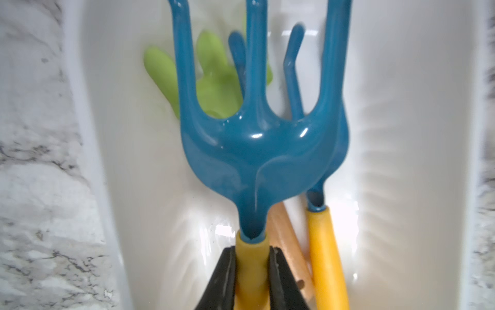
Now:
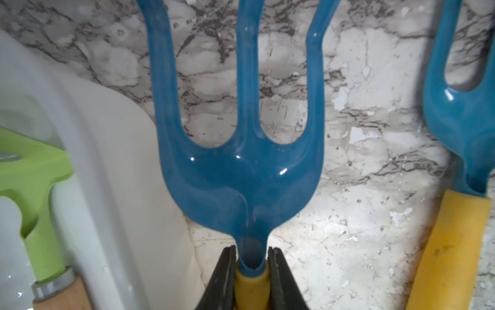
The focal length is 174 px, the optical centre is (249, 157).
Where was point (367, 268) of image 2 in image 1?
[408, 235]
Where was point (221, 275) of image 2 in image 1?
on the gripper
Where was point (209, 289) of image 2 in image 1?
on the gripper
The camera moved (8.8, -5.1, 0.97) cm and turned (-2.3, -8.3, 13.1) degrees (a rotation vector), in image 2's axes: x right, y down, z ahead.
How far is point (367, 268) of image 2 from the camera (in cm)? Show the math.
In image 1: (408, 235)
Lens distortion: small, but non-square pixels can throw off triangulation
Estimated depth ≈ 12.2 cm
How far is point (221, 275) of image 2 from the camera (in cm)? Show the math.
In image 1: it moves with the camera, so can't triangulate
Estimated depth ≈ 7.2 cm
